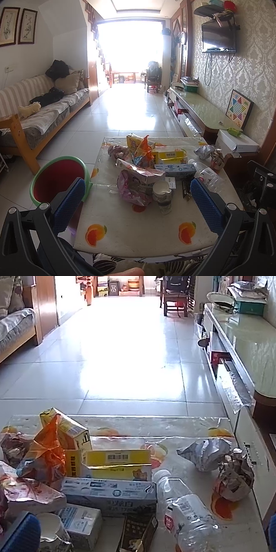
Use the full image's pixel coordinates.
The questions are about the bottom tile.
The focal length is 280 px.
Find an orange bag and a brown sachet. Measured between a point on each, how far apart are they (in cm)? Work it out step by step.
Orange bag: pixel (48, 447), depth ≈ 42.3 cm
Brown sachet: pixel (137, 537), depth ≈ 37.6 cm
Difference in the image plane ≈ 19.1 cm
Depth difference = 42.3 - 37.6 = 4.7 cm
Total distance = sqrt(difference in the image plane^2 + depth difference^2) = sqrt(19.1^2 + 4.7^2) = 19.7 cm
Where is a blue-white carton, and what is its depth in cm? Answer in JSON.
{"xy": [109, 496], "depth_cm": 39.7}
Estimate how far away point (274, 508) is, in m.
0.740
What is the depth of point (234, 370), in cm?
132.6
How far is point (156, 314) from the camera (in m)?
3.377
